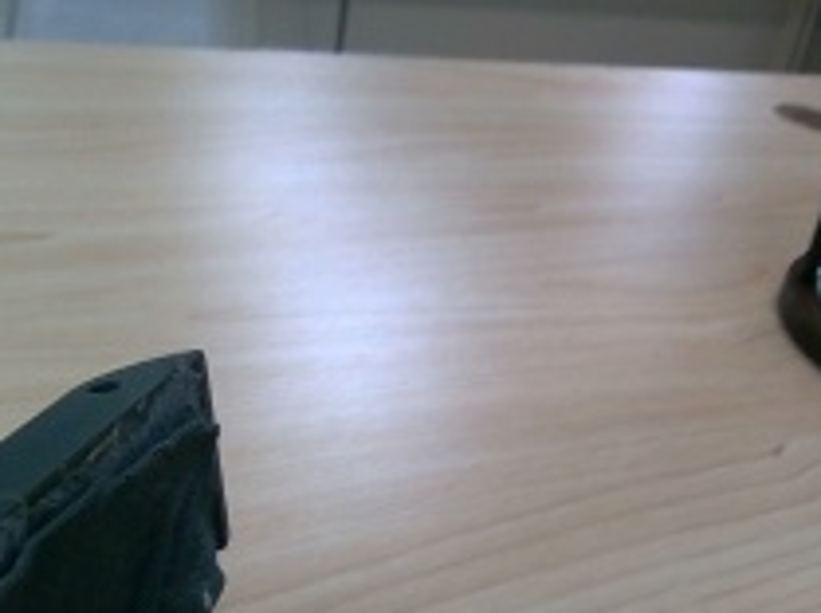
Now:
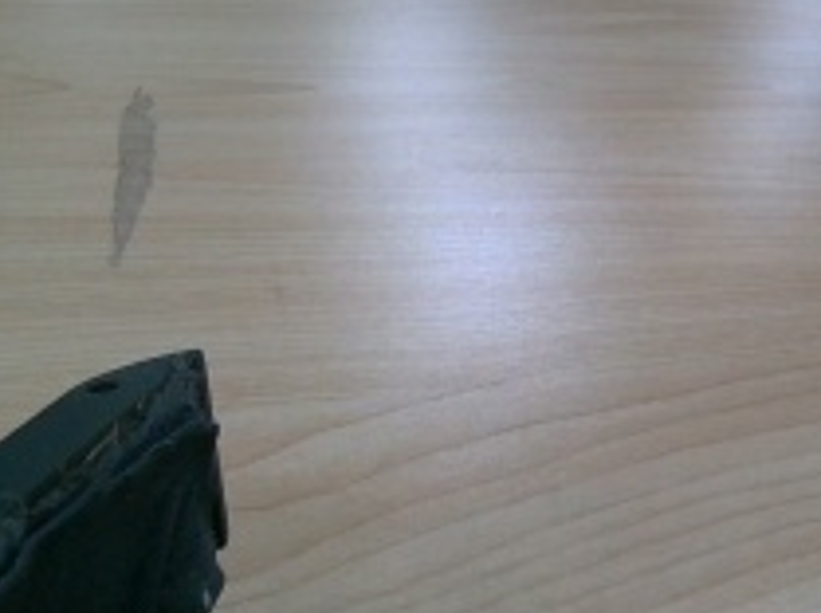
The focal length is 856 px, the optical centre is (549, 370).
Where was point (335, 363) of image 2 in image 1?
hidden
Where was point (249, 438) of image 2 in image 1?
out of view
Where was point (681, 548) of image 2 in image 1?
out of view
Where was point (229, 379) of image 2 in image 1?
out of view
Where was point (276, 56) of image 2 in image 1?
[12, 202]
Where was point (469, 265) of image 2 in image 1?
hidden
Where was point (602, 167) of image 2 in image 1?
[348, 306]
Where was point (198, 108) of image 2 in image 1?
out of view
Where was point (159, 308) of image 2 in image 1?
out of view
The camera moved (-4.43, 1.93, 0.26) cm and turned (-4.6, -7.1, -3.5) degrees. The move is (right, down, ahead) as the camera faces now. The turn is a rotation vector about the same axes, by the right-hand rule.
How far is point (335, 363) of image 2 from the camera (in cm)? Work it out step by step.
In image 1: hidden, so can't triangulate
Depth by eye ≈ 18.1 cm
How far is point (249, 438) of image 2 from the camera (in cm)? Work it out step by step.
In image 1: out of view, so can't triangulate
Depth by eye ≈ 16.2 cm
